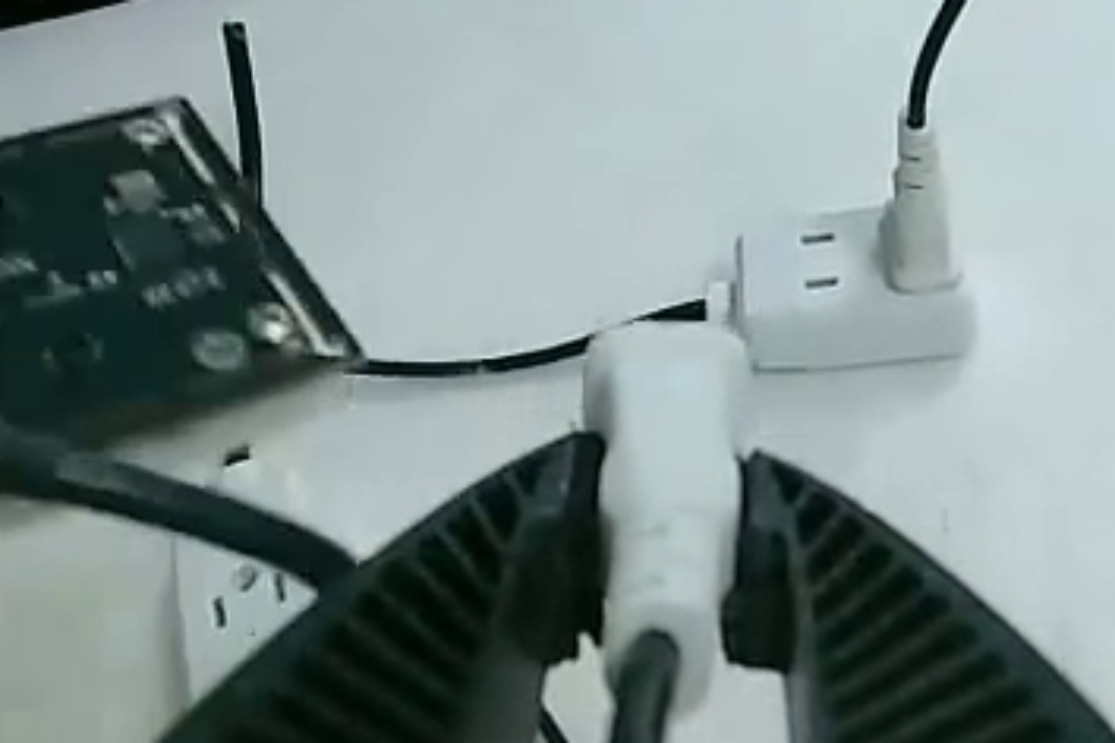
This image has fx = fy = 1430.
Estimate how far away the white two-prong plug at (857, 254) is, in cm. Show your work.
Physical size ~ 4.6 cm
Edge pixels: (735, 282), (950, 234)
Size in the image = sqrt((950 - 735)**2 + (282 - 234)**2) = 220 px
Distance from the camera = focal length * physical size / size in the image = 1430 * 4.6 / 220 = 29.9 cm
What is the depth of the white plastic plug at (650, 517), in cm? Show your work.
Physical size ~ 1.2 cm
Edge pixels: (603, 517), (738, 517)
Size in the image = 738 - 603 = 135 px
Distance from the camera = focal length * physical size / size in the image = 1430 * 1.2 / 135 = 12.7 cm
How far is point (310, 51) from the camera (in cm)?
40.0
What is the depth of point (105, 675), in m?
0.291
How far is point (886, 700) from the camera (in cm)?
9.8
